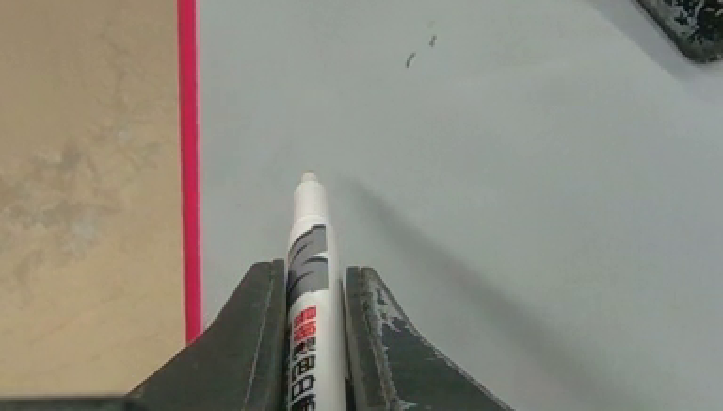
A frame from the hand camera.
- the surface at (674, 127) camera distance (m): 0.176
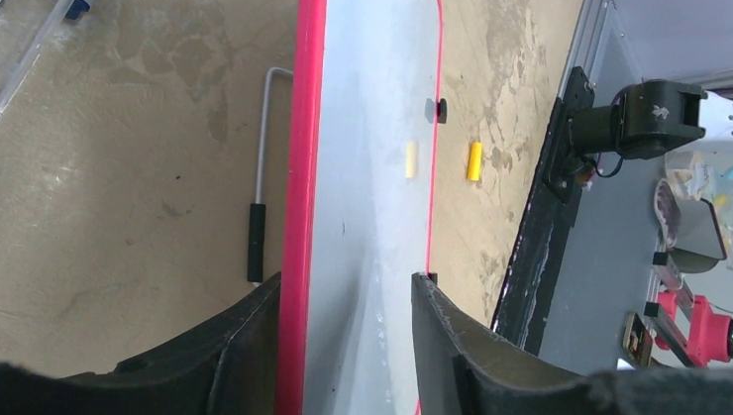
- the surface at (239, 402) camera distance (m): 0.086
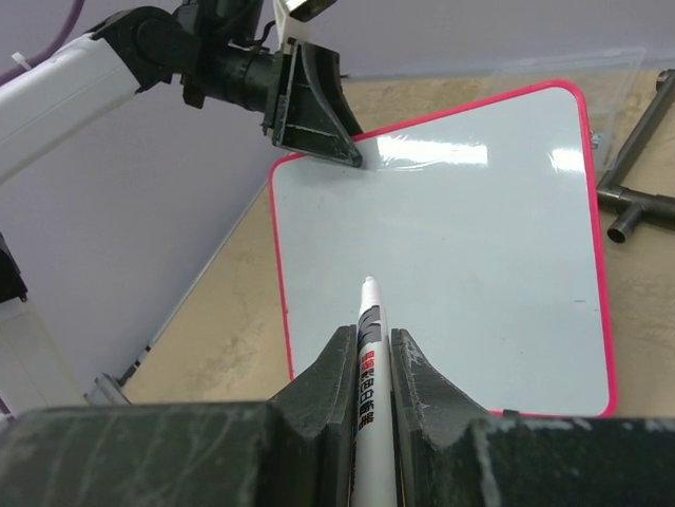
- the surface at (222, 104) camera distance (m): 0.866
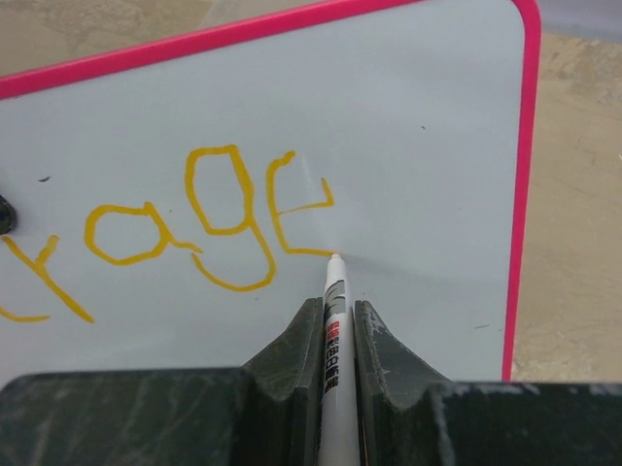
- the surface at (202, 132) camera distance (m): 0.158
